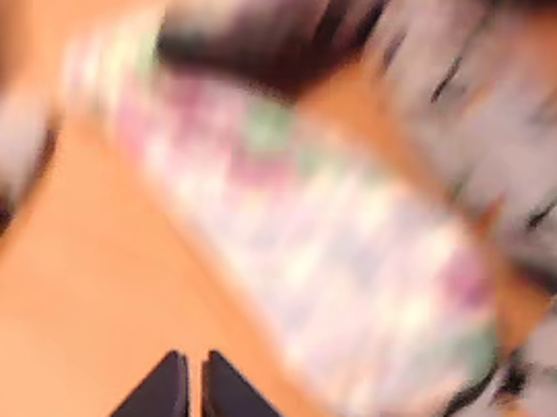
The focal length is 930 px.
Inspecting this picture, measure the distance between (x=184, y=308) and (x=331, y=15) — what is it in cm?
13.4

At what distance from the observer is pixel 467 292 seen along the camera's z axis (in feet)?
0.927

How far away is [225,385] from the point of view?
0.386 feet

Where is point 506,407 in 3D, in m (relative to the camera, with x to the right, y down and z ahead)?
(0.065, 0.057, 0.281)

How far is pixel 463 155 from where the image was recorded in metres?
0.331

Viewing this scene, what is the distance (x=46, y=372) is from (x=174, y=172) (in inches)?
3.11

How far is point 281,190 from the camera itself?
314 millimetres

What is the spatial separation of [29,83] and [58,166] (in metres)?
0.046

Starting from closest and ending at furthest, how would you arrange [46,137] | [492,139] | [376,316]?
1. [376,316]
2. [492,139]
3. [46,137]

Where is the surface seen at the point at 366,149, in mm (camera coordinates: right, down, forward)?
(34, -23, 366)

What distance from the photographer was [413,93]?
0.347 meters

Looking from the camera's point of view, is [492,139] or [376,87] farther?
[376,87]

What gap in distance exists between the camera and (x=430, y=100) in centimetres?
34.1

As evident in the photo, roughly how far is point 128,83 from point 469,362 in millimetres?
140

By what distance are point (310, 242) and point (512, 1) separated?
6.71 inches

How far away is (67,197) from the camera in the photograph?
342 mm

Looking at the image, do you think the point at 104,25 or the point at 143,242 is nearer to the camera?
the point at 143,242

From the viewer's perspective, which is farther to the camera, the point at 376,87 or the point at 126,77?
the point at 376,87

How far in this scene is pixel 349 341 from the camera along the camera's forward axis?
0.942 feet

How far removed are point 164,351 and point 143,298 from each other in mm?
22

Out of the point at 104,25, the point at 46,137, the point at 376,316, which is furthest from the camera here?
the point at 104,25

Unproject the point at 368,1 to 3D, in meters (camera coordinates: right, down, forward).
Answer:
(0.035, -0.082, 0.372)

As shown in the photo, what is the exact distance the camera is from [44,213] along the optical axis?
0.337 meters
